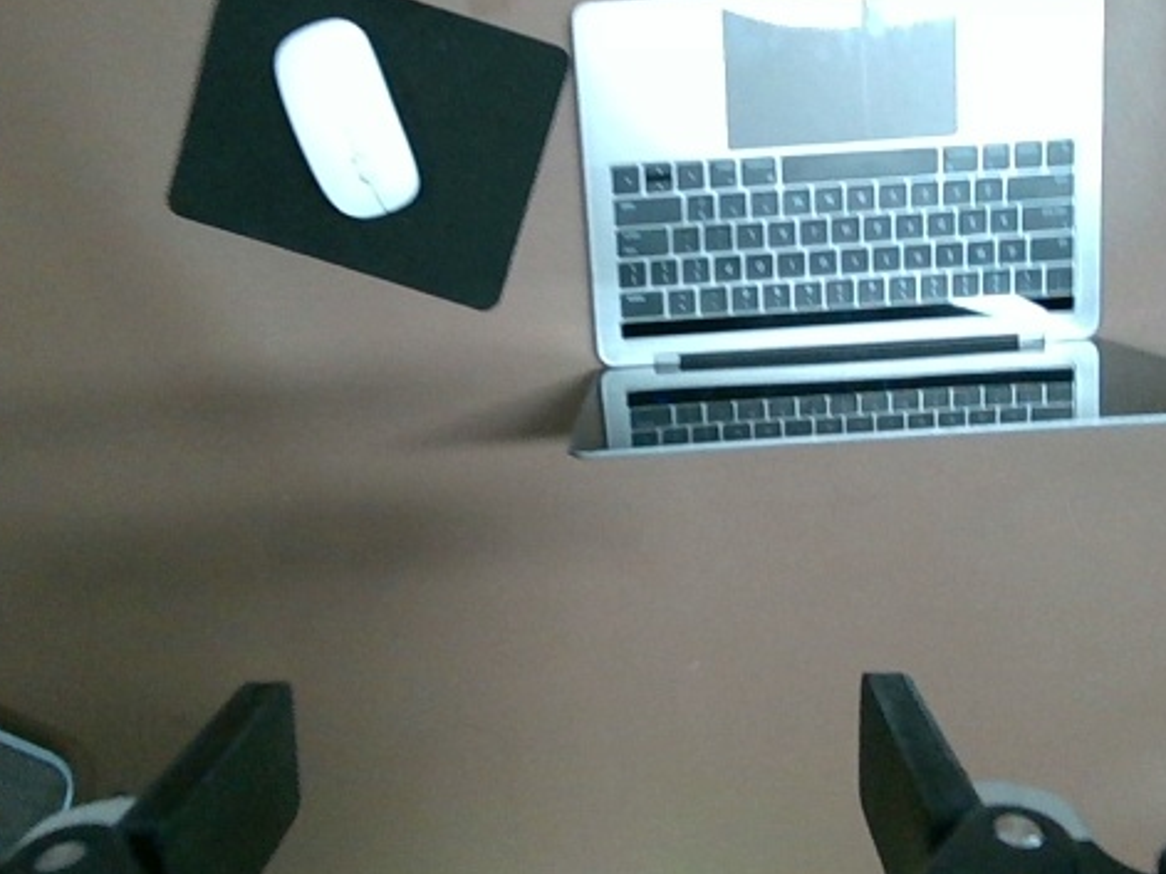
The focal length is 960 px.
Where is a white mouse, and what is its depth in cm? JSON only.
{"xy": [342, 112], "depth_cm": 54.0}
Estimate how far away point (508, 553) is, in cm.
60.8
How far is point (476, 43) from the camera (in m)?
0.556
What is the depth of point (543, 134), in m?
0.565
